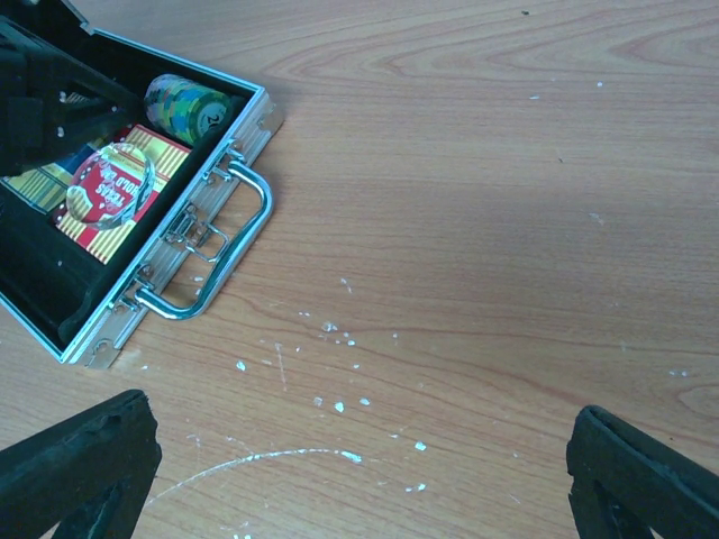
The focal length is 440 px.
How far apart, point to point, are the spot at <181, 399> and the spot at <185, 279>? Use centimetres. No need to be exact. 8 centimetres
How far off is the spot at <688, 513> from whoever took this picture? Use centimetres. No need to be exact. 6 centimetres
Length of the straight line joining the spot at <144, 188> and the spot at <172, 267>? Use centimetres. No need to be exact. 5 centimetres
Depth to the spot at <172, 267>, please. Use centimetres. No need to be exact. 28 centimetres
Looking at this photo, what's the depth of the spot at <144, 188>? Use centimetres. No need to be exact. 28 centimetres
Depth of the spot at <316, 492> from the viewer? Use centimetres. No need to be exact. 21 centimetres
what depth is the spot at <185, 279> at
Use centimetres. No need to be exact. 28 centimetres
